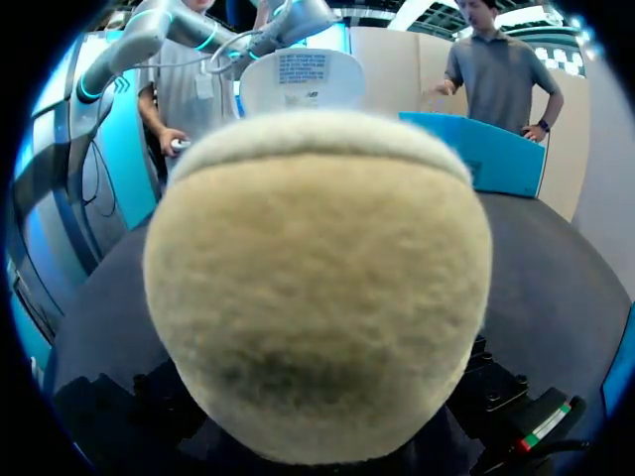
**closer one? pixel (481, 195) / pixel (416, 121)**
Pixel (481, 195)

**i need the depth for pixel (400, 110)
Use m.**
About 1.58 metres

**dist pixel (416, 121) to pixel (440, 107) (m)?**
About 1.66 metres

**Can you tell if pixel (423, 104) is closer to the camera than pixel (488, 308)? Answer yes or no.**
No

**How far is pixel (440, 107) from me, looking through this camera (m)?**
About 1.50 metres

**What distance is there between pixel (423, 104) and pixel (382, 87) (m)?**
About 0.42 metres

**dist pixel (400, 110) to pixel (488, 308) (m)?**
About 2.01 metres

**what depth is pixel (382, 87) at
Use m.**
About 1.47 metres

